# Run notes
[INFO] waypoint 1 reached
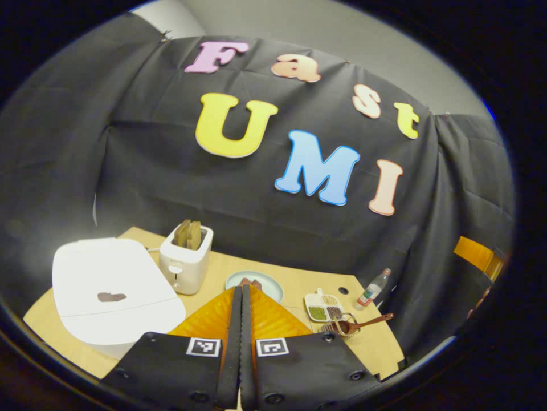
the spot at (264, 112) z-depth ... 71.2 centimeters.
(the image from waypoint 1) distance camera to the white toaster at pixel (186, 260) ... 45.2 centimeters.
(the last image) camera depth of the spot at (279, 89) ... 68.9 centimeters.
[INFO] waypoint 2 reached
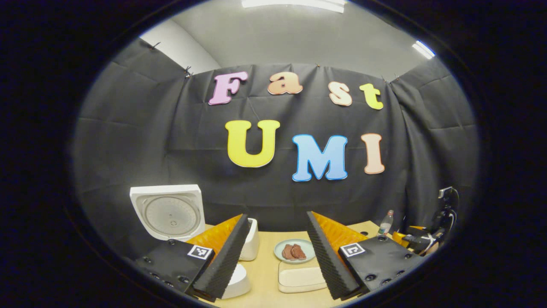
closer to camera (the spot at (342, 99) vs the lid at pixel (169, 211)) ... The lid at pixel (169, 211).
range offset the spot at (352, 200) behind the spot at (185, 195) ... 40.9 centimeters.
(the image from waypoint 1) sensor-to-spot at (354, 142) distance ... 75.3 centimeters.
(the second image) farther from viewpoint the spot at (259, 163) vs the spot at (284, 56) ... The spot at (284, 56).
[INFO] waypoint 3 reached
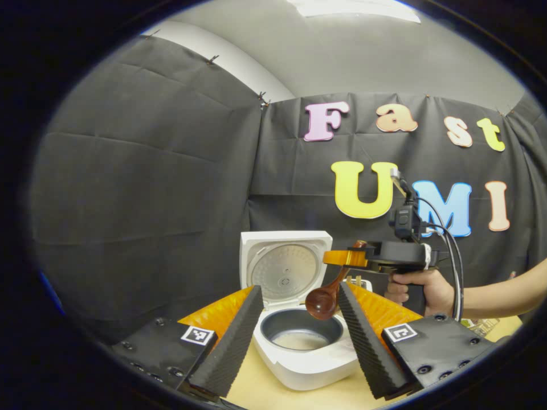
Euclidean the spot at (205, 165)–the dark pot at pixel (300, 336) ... 93.3 centimeters.
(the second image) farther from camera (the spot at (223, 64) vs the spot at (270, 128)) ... The spot at (223, 64).
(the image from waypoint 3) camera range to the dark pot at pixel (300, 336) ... 42.3 centimeters.
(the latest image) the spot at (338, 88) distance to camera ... 199.6 centimeters.
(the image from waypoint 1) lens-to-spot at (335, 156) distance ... 76.8 centimeters.
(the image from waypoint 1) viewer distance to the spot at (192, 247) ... 52.4 centimeters.
